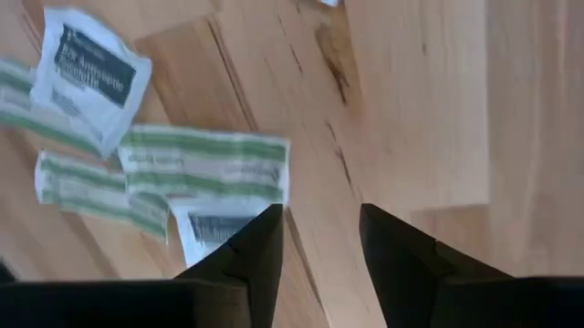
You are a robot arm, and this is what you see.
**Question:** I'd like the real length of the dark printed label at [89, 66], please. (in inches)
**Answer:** 1.4

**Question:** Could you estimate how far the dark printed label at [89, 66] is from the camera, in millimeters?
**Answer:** 132

